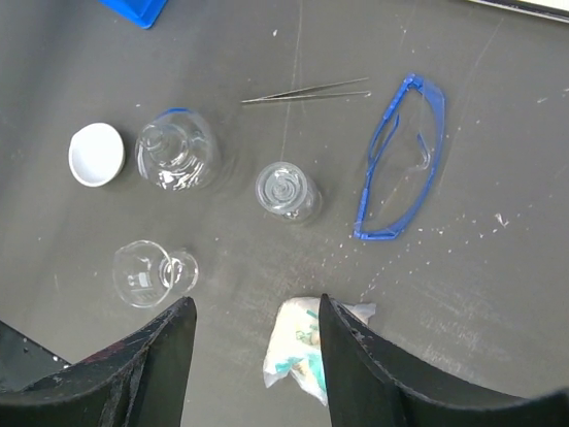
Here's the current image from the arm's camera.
Could you tell me how far to the left or right the white dish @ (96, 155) is from the fingers?

Left by 17.2 cm

How far to go forward till I'm level with the white dish?

About 26.4 cm

